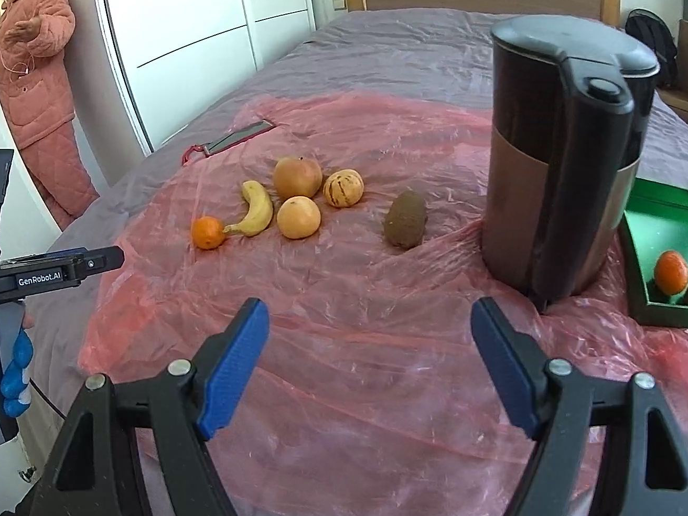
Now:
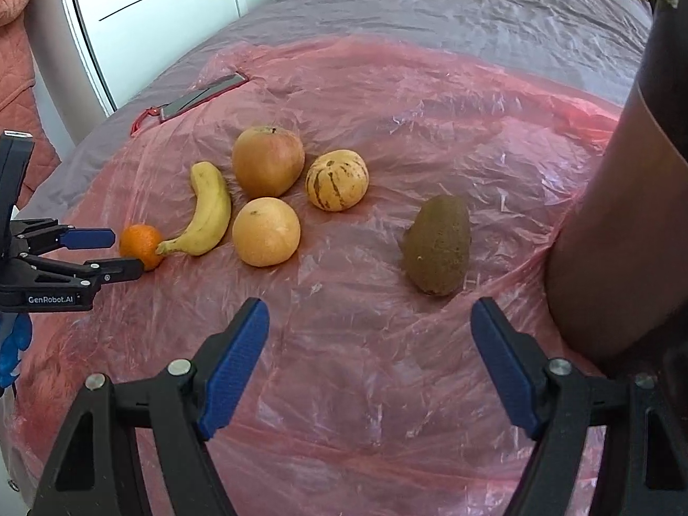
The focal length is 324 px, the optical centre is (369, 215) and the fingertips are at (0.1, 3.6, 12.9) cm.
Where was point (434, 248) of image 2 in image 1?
[399, 217]
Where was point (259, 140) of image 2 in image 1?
[292, 164]
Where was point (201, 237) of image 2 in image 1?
[254, 223]
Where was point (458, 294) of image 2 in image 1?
[417, 246]
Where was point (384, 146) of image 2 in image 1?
[374, 167]
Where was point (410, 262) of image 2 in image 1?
[387, 228]
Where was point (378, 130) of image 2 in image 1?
[370, 158]
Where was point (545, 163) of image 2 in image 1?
[483, 170]
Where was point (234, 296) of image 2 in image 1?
[278, 253]
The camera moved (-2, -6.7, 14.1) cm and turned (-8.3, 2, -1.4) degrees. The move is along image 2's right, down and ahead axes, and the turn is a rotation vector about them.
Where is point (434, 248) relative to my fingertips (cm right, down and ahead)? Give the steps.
Match in image 1: (399, 217)
Lens distortion: small
With the camera's turn undone = (399, 217) rotated by (8.3, -2, 1.4) degrees = (388, 170)
Parallax in y = 170 - 248 = -78 px
Pixels from centre = 170 - 215 = -45 px
Depth = (focal length * move down - pixels from centre * move ahead) / parallax = (324 * (-6.7) - (-45) * 14.1) / (-78) = (-2170.8 - (-634.5)) / (-78) = -1536.3 / (-78) = 19.7 cm
Right of the camera ~ 4.1 cm
Down from the camera ~ 2.1 cm
From the fingertips = (right, down, depth) - fingertips = (4.1, 2.1, 19.7) - (0.1, 3.6, 12.9) = (4.0, -1.5, 6.8) cm
Would the fingertips close on that exact spot? no
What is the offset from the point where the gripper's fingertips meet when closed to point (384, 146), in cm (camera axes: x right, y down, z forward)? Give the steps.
Match in image 1: (374, 167)
Lens distortion: small
With the camera's turn undone = (374, 167) rotated by (8.3, -2, 1.4) degrees = (364, 118)
Parallax in y = 118 - 146 = -28 px
Pixels from centre = 118 - 215 = -97 px
Depth = (focal length * move down - pixels from centre * move ahead) / parallax = (324 * (-6.7) - (-97) * 14.1) / (-28) = (-2170.8 - (-1367.7)) / (-28) = -803.1 / (-28) = 28.7 cm
Right of the camera = (x - centre x) * depth / focal length = (384 - 369) * 28.7 / 324 = 1.3 cm
Down from the camera = (y - centre y) * depth / focal length = (146 - 215) * 28.7 / 324 = -6.1 cm
From the fingertips = (right, down, depth) - fingertips = (1.3, -6.1, 28.7) - (0.1, 3.6, 12.9) = (1.2, -9.7, 15.8) cm
Would the fingertips close on that exact spot? no
